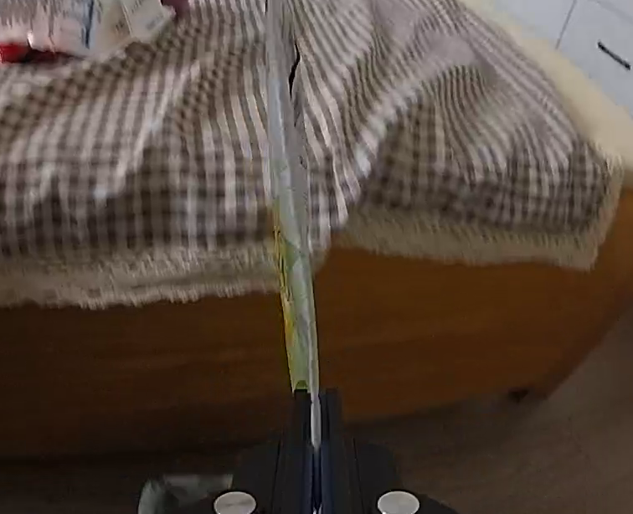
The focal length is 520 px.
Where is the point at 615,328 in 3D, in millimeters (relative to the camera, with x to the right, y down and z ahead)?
(638, 148, 962)

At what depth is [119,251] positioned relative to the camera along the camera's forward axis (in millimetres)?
321

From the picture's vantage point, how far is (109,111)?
34.5 centimetres

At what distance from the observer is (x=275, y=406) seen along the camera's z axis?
1.796 feet

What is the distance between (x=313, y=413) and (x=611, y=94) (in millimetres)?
1305

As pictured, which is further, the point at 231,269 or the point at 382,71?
the point at 382,71

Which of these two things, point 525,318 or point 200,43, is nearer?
point 200,43

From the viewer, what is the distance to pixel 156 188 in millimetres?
317

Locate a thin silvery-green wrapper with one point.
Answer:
(288, 136)

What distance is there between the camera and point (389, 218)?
37.2 centimetres

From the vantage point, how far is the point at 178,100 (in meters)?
0.349

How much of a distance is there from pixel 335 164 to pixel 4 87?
27.9 cm

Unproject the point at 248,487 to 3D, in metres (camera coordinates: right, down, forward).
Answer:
(-0.012, 0.041, 0.085)

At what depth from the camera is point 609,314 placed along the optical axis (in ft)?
2.063

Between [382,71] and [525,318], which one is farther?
[525,318]

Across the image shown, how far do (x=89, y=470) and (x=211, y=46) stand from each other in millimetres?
527

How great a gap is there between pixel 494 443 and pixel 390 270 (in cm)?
46.0

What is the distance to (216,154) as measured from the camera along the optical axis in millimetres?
332
